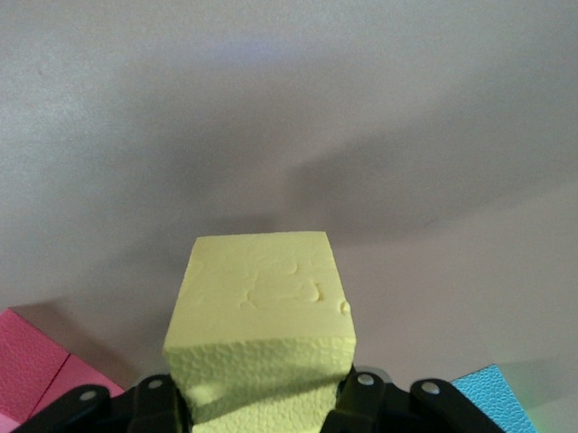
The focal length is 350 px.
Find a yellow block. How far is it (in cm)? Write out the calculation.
Pixel: (259, 347)
Endpoints: (168, 332), (353, 332)
Apparent span = 353 - 168 = 185 px
True span: about 5.8 cm
Distance from the camera = focal length * true span / apparent span = 350 * 5.8 / 185 = 11.0 cm
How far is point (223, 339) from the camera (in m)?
0.11
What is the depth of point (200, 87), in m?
0.19
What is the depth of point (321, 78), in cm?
18.4
